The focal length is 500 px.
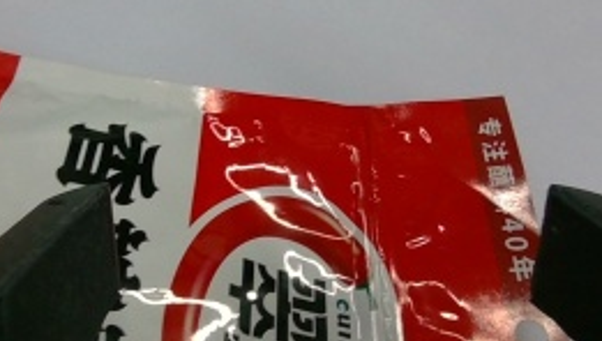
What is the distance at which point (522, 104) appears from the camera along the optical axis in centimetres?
20.1

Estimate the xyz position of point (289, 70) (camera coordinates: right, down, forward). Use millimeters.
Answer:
(-4, -36, 181)

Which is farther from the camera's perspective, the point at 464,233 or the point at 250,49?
the point at 250,49

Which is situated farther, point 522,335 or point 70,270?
point 522,335

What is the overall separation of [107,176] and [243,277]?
0.155ft

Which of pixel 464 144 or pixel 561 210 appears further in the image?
pixel 464 144

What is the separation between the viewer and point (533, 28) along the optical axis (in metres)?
0.23

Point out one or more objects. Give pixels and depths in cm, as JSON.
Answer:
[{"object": "red pouch", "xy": [277, 279], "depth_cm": 13.8}]

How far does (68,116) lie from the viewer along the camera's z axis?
14.2cm

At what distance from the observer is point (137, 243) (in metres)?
0.13

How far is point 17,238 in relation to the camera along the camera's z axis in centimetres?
7.0

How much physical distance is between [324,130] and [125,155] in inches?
2.51

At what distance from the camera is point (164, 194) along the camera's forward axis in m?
0.14

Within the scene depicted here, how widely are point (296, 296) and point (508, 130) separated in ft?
0.29

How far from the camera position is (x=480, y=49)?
0.21 m

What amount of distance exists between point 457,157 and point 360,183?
0.03 m

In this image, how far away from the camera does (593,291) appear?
0.08 meters

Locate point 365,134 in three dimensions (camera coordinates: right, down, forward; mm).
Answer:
(21, -12, 167)
